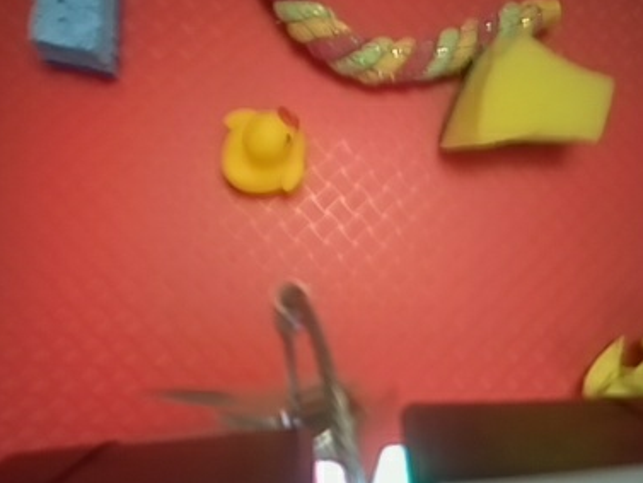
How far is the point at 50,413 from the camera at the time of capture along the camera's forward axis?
218 millimetres

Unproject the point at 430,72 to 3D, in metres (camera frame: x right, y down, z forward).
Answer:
(0.045, -0.071, 0.237)

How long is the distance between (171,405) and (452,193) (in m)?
0.15

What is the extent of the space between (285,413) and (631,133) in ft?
0.66

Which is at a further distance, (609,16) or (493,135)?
(609,16)

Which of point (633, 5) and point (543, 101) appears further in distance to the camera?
point (633, 5)

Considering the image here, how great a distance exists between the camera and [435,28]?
0.25 metres

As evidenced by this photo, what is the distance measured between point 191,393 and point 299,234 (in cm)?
7.7

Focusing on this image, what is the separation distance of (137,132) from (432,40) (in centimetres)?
12.7

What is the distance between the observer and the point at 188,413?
22.2 cm

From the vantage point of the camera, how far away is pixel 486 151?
0.808ft

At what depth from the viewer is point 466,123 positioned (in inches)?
8.72

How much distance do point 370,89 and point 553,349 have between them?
13.8 centimetres

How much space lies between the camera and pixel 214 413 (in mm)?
222

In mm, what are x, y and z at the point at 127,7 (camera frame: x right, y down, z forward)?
(-82, -98, 243)

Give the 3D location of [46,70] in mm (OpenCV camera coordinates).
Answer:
(-113, -70, 237)

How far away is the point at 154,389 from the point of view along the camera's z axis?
0.22 metres

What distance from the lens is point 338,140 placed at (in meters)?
0.24

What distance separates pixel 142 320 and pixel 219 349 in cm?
3.2

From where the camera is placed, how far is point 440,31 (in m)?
0.25
